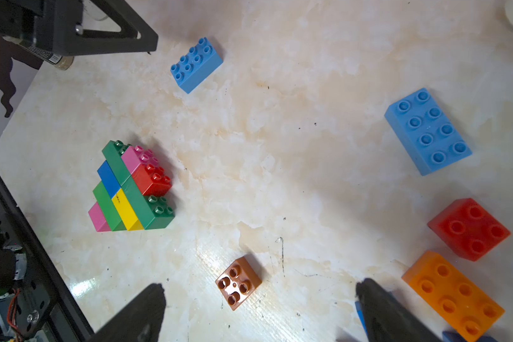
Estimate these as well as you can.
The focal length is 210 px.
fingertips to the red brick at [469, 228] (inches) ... 6.7
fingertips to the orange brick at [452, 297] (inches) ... 6.1
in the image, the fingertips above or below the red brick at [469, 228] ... below
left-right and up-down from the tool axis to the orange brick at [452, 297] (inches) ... right by 5.4; down by 2.2
